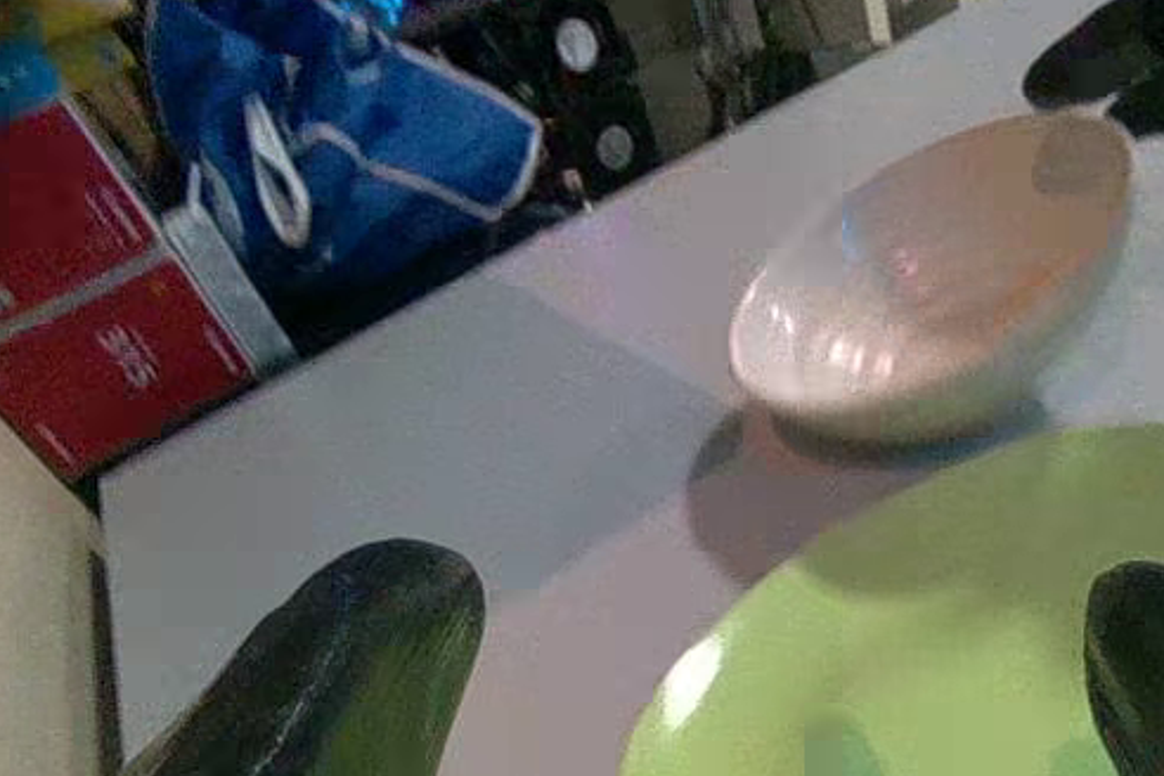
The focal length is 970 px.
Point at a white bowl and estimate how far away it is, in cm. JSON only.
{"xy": [904, 318], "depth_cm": 42.5}
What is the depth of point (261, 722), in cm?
6.5
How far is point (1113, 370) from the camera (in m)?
0.372
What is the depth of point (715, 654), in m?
0.304
